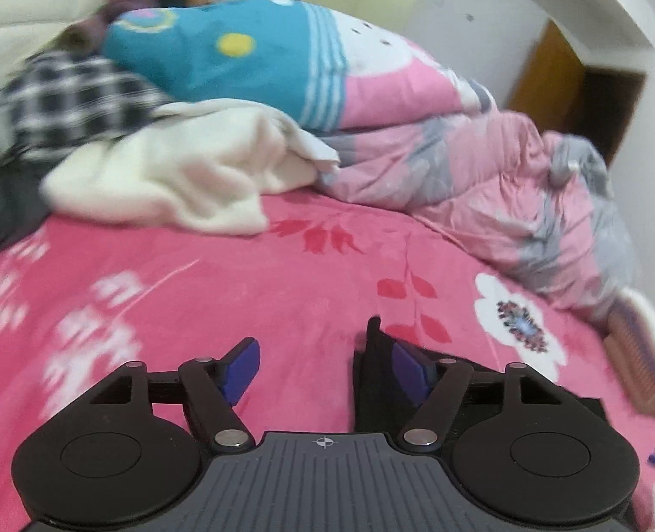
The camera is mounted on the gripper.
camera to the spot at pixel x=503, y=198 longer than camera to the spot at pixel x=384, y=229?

yes

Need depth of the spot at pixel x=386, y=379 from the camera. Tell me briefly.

Approximately 24.9cm.

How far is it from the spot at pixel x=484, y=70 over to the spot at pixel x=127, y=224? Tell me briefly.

265.2cm or so.

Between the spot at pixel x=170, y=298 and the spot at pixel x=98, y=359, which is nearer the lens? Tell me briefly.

The spot at pixel x=98, y=359, it seems.

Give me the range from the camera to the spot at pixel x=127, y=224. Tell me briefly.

The spot at pixel x=127, y=224 sits about 29.7cm away.

